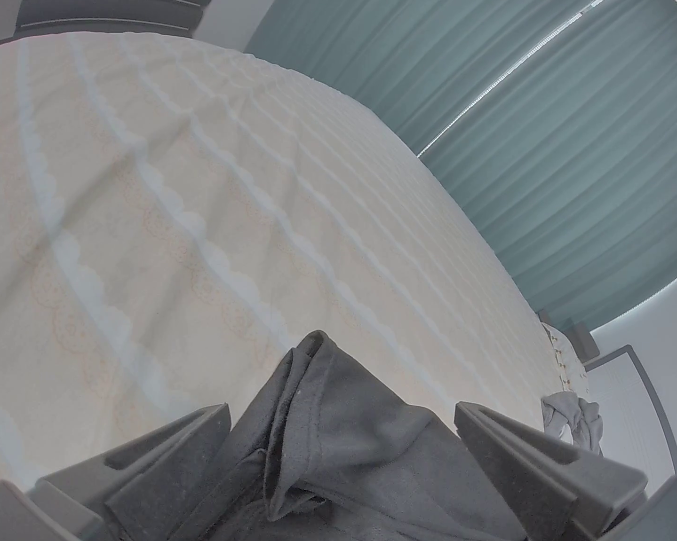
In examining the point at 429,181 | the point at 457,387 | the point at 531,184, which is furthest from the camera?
the point at 531,184

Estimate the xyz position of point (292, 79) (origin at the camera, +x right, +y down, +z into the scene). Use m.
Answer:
(-0.120, -0.506, 0.551)

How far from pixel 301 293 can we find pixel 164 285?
0.311 feet

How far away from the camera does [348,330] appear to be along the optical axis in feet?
0.633

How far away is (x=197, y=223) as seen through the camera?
157 mm

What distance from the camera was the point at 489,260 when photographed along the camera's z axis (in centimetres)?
81.5

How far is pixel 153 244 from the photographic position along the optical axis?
0.128 meters

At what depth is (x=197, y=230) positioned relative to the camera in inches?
6.04

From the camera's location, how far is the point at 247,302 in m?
0.151

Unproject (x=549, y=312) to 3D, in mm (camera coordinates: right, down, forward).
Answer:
(1448, 264, 1327)

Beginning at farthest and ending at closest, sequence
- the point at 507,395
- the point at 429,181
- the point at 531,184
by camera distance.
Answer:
the point at 531,184, the point at 429,181, the point at 507,395

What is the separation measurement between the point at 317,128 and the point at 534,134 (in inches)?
52.18

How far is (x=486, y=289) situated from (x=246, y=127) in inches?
23.82

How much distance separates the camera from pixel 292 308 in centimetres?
17.0

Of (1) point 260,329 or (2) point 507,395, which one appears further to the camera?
(2) point 507,395

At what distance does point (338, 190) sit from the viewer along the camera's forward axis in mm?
319

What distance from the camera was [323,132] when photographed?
42.3 cm

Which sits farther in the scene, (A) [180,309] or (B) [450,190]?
(B) [450,190]

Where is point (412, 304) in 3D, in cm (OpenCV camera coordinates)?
(8.6, 3.9, 27.7)

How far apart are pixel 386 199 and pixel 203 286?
0.347 m

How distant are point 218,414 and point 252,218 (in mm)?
153

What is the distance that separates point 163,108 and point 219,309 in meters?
0.233
